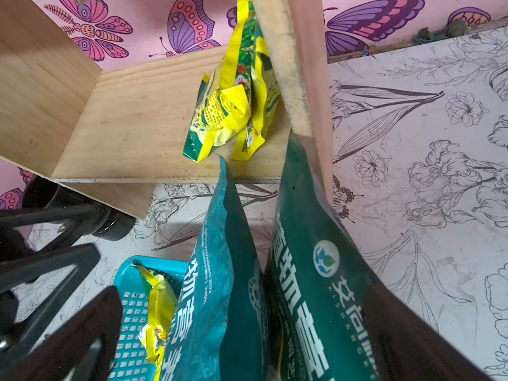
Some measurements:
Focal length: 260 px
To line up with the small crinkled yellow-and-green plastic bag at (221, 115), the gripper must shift left.
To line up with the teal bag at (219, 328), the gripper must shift left.
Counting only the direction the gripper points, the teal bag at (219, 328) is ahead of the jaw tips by 2.9 centimetres.
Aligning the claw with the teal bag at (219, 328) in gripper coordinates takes 1.6 centimetres to the left and 6.3 centimetres down.
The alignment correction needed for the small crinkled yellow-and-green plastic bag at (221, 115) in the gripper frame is 2.0 centimetres to the left and 2.2 centimetres up.
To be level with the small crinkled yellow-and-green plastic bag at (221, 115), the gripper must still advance 13.9 centimetres.
